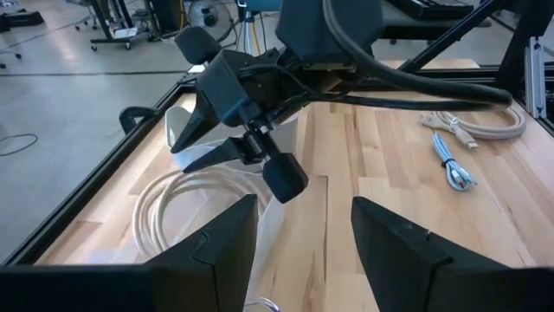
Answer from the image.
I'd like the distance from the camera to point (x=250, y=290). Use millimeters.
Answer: 301 millimeters.
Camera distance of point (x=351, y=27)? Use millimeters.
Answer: 168 millimeters.
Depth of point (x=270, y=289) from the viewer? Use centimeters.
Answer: 30.1 centimeters.
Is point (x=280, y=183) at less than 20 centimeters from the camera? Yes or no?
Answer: No.
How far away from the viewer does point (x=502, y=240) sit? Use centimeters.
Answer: 32.3 centimeters.
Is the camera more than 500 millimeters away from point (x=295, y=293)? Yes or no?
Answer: No.
